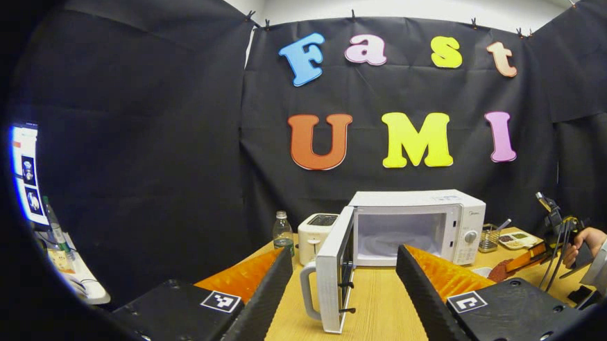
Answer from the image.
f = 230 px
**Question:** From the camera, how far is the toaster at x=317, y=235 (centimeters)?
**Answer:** 62.3 centimeters

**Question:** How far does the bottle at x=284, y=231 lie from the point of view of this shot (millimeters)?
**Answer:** 611 millimeters

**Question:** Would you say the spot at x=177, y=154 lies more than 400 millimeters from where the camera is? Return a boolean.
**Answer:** true

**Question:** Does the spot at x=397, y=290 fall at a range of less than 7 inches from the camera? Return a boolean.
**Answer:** false

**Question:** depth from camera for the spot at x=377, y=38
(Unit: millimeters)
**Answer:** 949 millimeters

